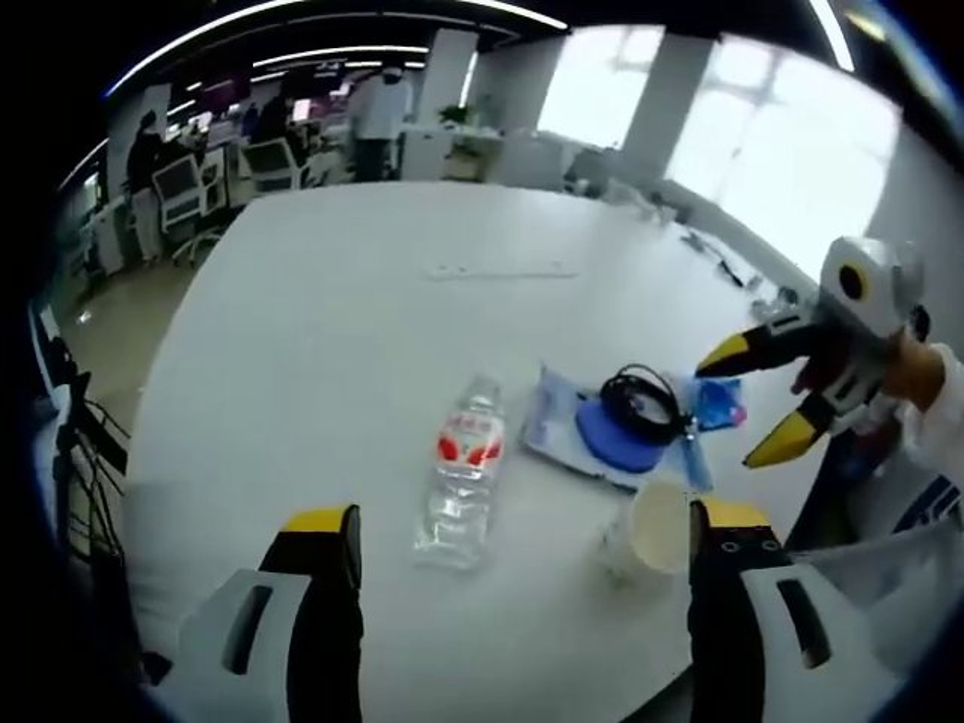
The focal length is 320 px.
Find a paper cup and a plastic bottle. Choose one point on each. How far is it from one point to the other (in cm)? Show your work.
Paper cup: at (643, 546), depth ~ 19.3 cm
Plastic bottle: at (454, 527), depth ~ 18.9 cm
Gap across the image ~ 13.6 cm
Depth gap = 19.3 - 18.9 = 0.4 cm
Straight-line distance = sqrt(gap across the image**2 + depth gap**2) = sqrt(13.6**2 + 0.4**2) = 13.6 cm
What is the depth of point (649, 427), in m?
0.326
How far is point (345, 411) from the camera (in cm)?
27.8
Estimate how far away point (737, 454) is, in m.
0.357
